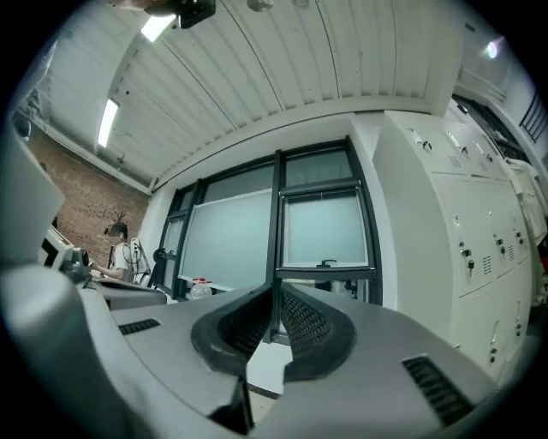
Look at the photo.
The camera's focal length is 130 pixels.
Which one is more distant from the lens: the spot at pixel [235, 278] or the spot at pixel [174, 167]? Tell me briefly. the spot at pixel [174, 167]
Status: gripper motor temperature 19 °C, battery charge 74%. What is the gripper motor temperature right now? The gripper motor temperature is 19 °C.
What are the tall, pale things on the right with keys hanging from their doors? Lockers
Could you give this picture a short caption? Fisheye view of a room with lockers and windows
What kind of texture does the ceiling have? The ceiling is pale and ribbed, with long lines running along its panels.
Which has the lower depth value, the grey screen seen at [325, 229] or the spot at pixel [229, 174]? Tell me briefly. Going with the grey screen seen at [325, 229].
Which would the camera see as farther away: the spot at pixel [201, 135] or the spot at pixel [169, 178]? Tell me briefly. Looks like the spot at pixel [169, 178].
